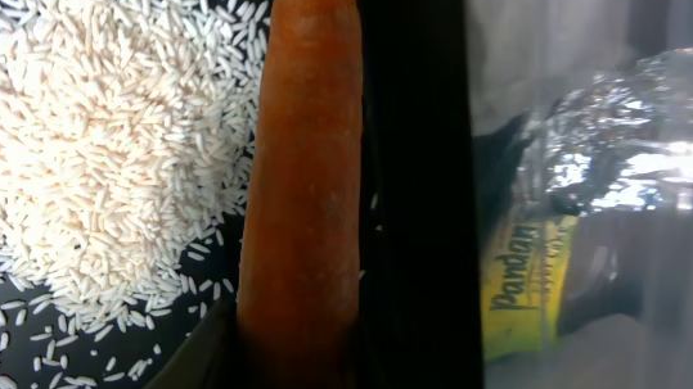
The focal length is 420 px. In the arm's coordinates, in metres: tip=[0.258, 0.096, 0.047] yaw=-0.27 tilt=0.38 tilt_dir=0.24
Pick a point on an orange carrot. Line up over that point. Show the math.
Orange carrot: at (298, 294)
Spot straight below the gripper: (284, 319)
Offset right in the picture ≈ -0.002 m
Offset up in the picture ≈ 0.015 m
Picture right, in the arm's axes = (cos(yaw), sin(yaw)) = (cos(-0.27), sin(-0.27)) = (0.964, -0.267)
Picture up, in the arm's axes = (-sin(yaw), cos(yaw)) = (0.267, 0.964)
Move = offset right * picture right + offset up * picture up = -0.002 * (0.964, -0.267) + 0.015 * (0.267, 0.964) = (0.002, 0.015) m
Goal = tip + move = (0.258, 0.096) + (0.002, 0.015) = (0.260, 0.111) m
Length of the move = sqrt(0.002^2 + 0.015^2) = 0.015 m
Already lined up (within 0.02 m)? 0.015 < 0.02, so yes
